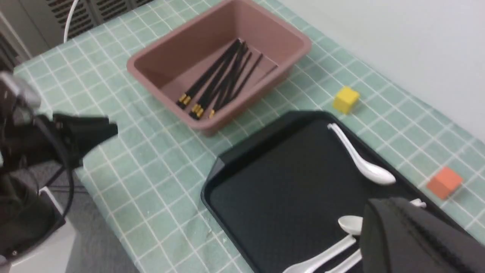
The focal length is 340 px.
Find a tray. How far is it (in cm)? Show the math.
Pixel: (285, 184)
Edges: (308, 111), (338, 240)
Apparent size = √((338 − 308)² + (240 − 111)²) = 132 px
Actual size ≈ 24.7 cm
Distance = focal length × actual size ÷ apparent size = 340 × 24.7 ÷ 132 = 63.6 cm
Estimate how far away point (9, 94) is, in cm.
42.5
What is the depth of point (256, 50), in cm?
80.7
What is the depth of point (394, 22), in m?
0.67
